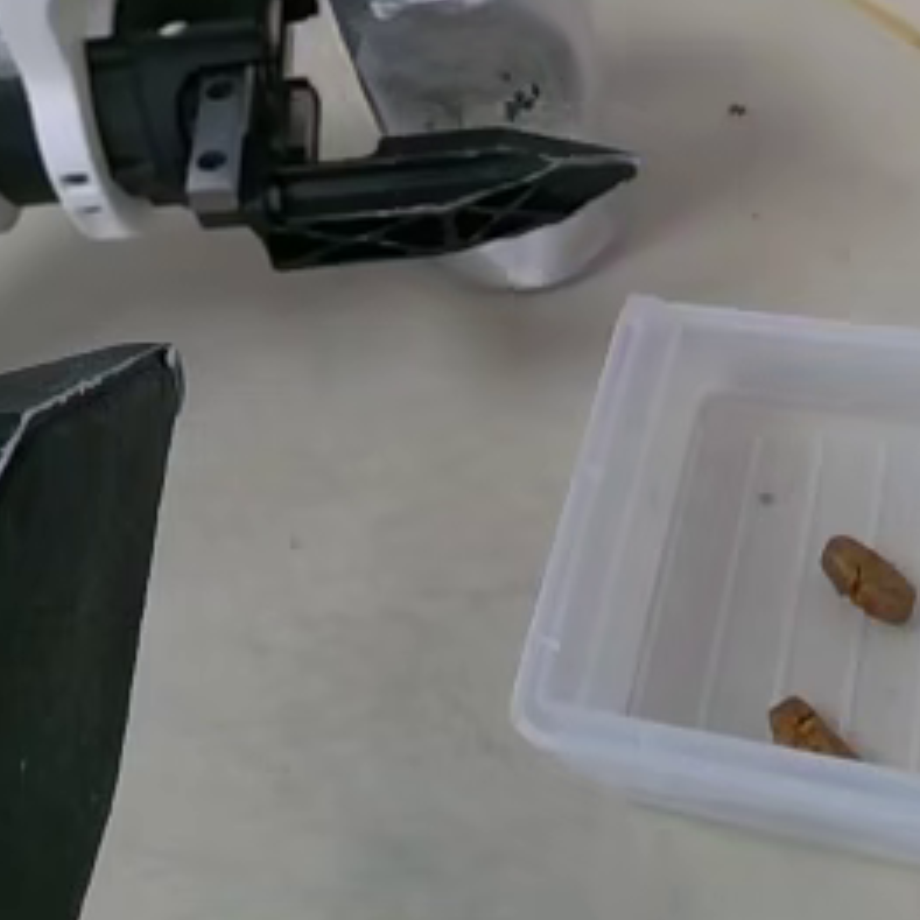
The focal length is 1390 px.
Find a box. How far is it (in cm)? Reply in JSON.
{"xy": [750, 435], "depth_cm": 30.1}
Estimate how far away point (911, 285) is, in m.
0.315
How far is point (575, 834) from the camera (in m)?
0.256
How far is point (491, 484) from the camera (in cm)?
30.7
